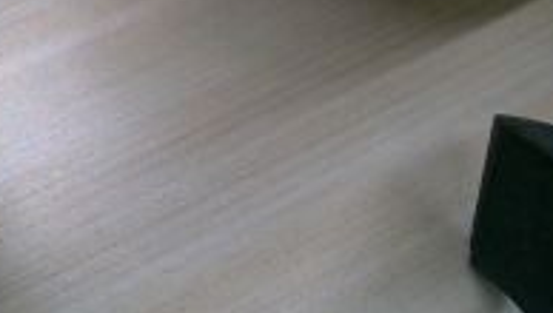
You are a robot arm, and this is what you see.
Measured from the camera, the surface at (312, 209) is 107 millimetres away.
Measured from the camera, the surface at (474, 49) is 125 millimetres away.
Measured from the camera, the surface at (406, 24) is 126 millimetres away.
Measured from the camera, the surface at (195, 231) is 101 millimetres away.
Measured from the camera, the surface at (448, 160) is 115 millimetres away.
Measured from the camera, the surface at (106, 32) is 114 millimetres away.
